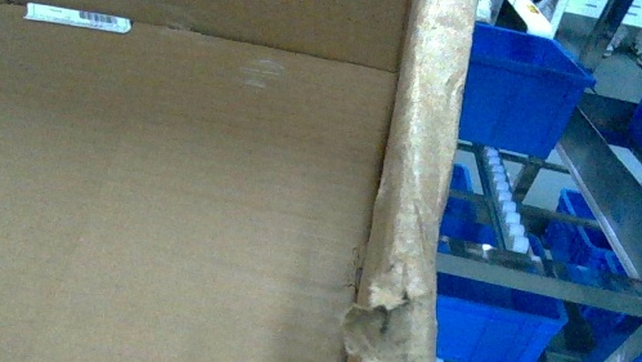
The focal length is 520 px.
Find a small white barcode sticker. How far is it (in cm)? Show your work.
Pixel: (79, 19)
Edges: (26, 10), (131, 27)
Apparent size = √((131 - 26)² + (27 - 10)²) = 106 px
Real size ≈ 6.8 cm
Depth = focal length × real size / apparent size = 520 × 6.8 / 106 = 33.4 cm
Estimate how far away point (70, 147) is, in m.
0.286
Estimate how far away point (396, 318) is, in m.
0.070
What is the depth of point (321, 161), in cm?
28.5
